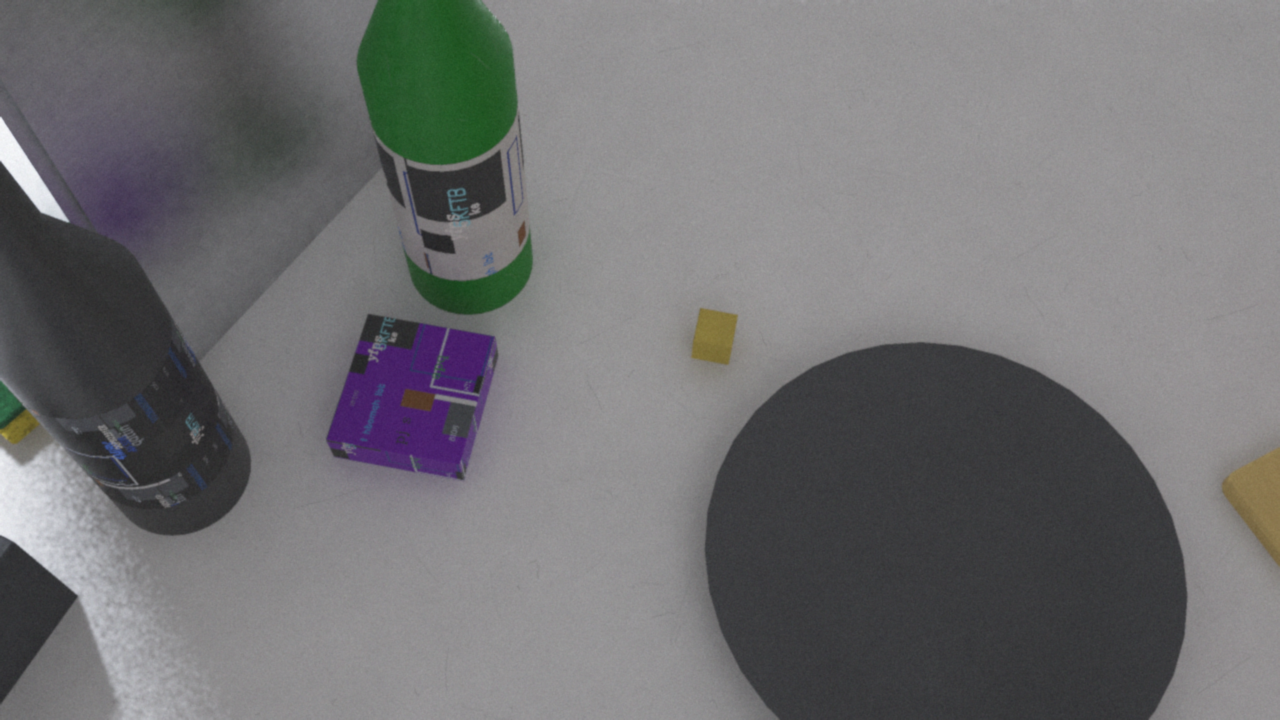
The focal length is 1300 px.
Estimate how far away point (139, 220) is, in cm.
64.5
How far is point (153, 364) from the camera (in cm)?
58.1
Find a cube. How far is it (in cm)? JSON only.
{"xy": [714, 336], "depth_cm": 74.8}
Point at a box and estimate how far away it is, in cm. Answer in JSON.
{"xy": [414, 397], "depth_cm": 72.3}
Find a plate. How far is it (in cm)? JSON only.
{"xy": [943, 547], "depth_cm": 71.1}
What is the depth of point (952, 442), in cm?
74.0
